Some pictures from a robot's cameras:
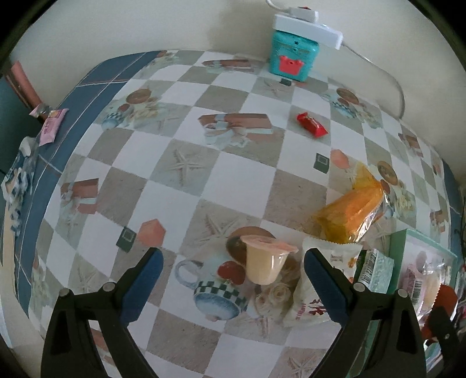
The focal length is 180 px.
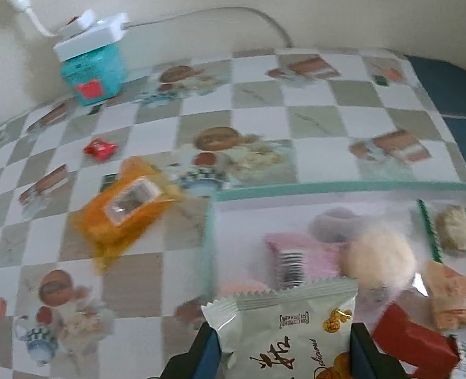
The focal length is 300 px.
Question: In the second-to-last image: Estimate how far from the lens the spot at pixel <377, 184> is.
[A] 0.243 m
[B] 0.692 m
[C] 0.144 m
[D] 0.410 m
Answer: [C] 0.144 m

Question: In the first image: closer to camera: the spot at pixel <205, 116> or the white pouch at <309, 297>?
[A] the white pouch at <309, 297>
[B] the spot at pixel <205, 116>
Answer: [A] the white pouch at <309, 297>

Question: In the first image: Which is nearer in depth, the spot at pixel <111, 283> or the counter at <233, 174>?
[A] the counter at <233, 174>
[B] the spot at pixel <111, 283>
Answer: [B] the spot at pixel <111, 283>

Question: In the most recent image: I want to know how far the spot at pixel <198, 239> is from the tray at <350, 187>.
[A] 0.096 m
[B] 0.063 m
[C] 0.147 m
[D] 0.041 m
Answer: [C] 0.147 m

